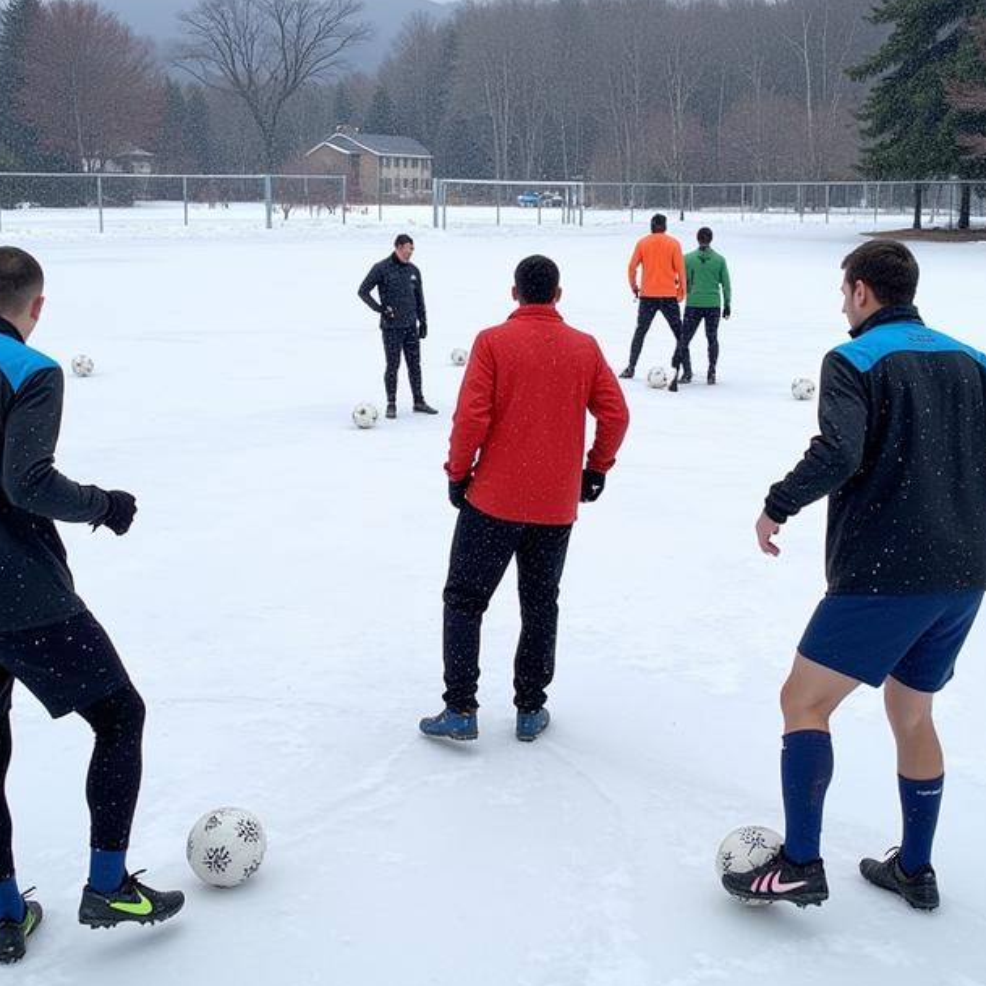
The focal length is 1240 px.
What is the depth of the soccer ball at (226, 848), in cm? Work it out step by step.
Opposite edges: (185, 848), (266, 848)
Physical span ≈ 24.8 cm
Apparent span = 266 − 185 = 81 px
Depth = focal length × physical span / apparent span = 1240 × 24.8 / 81 = 379.7 cm
